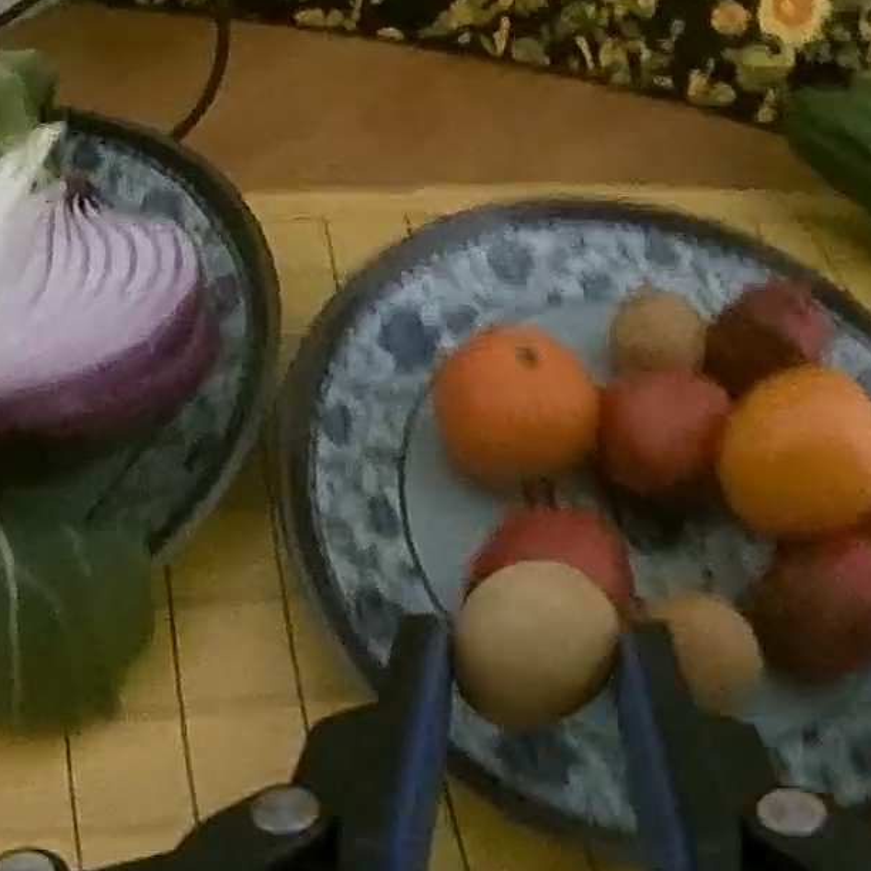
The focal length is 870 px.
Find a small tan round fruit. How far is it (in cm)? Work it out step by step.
Position in the image: (532, 641)
Opposite edges: (489, 577), (577, 708)
Size in pixels = sqrt((577 - 489)^2 + (708 - 577)^2) = 158 px
Actual size: about 2.2 cm
Depth = focal length * actual size / size in pixels = 870 * 2.2 / 158 = 12.1 cm
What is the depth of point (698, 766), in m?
0.087
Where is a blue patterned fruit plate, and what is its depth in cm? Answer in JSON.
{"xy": [383, 531], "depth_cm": 17.8}
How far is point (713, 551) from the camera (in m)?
0.195
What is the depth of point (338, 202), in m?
0.247
